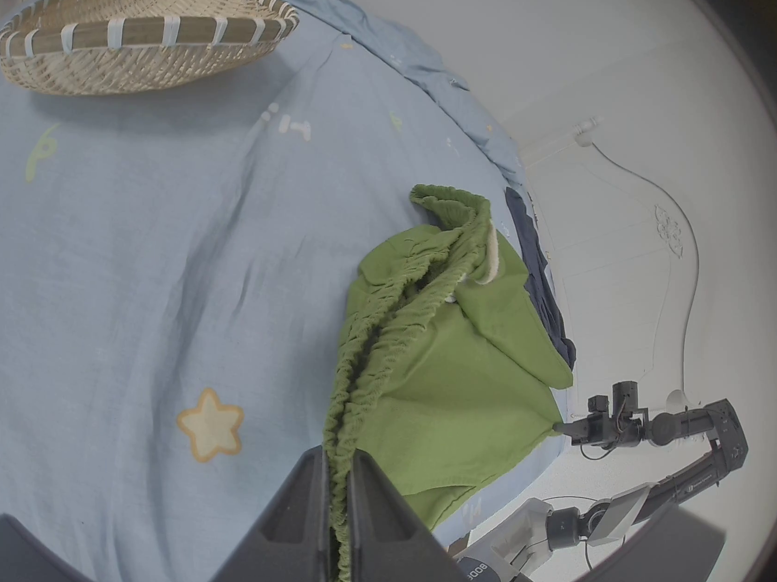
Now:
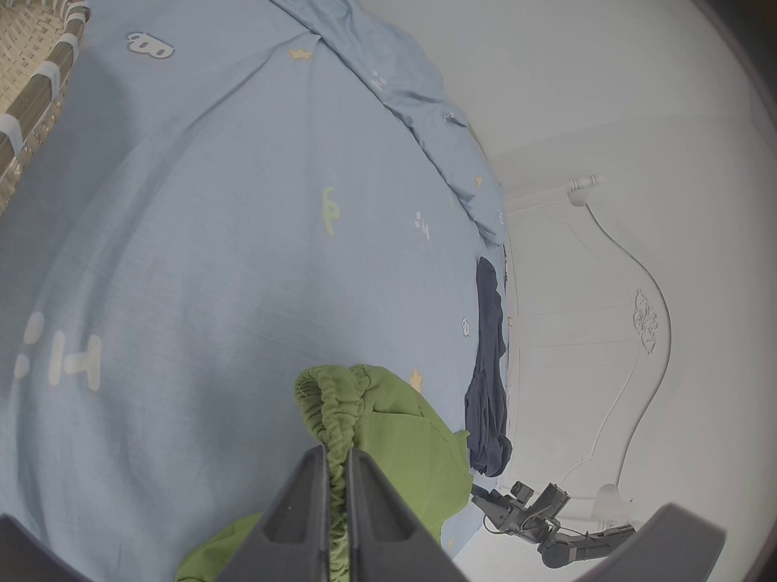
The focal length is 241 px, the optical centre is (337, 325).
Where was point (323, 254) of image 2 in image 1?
[398, 138]
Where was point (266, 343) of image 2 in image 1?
[382, 163]
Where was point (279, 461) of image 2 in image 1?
[403, 227]
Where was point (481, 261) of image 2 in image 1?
[507, 190]
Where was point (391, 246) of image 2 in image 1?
[435, 151]
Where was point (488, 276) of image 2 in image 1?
[516, 201]
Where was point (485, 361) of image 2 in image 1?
[531, 266]
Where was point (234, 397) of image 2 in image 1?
[372, 178]
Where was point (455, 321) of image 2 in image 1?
[496, 219]
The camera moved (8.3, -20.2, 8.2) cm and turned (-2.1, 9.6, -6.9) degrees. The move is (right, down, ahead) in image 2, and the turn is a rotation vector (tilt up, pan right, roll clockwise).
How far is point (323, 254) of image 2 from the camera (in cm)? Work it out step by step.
Match in image 1: (398, 138)
Lens distortion: too large to triangulate
Depth ≈ 20.4 cm
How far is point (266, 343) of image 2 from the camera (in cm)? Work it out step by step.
Match in image 1: (382, 163)
Lens distortion: too large to triangulate
Depth ≈ 16.2 cm
